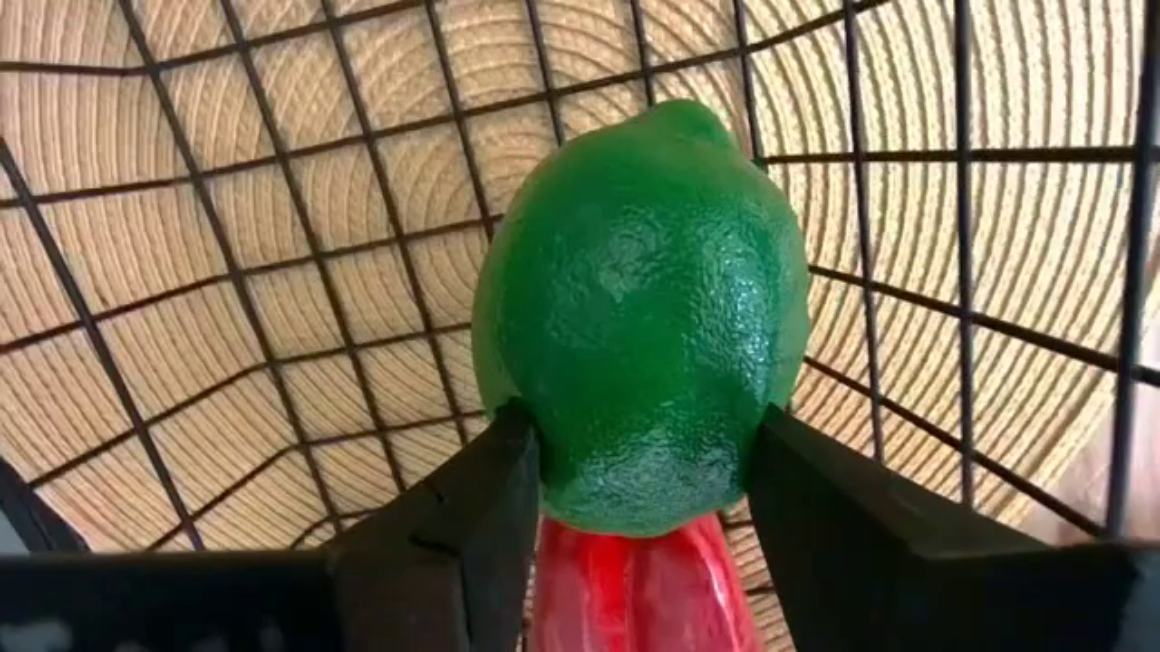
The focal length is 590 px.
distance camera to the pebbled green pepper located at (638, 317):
90 mm
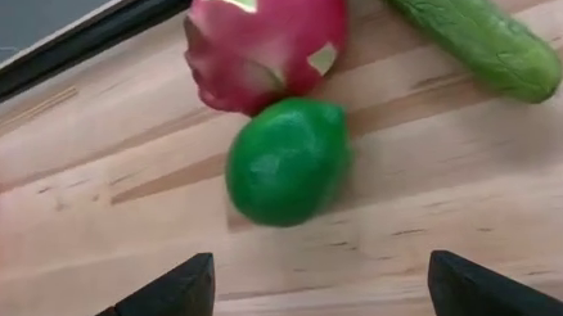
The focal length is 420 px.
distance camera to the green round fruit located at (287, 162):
219 mm
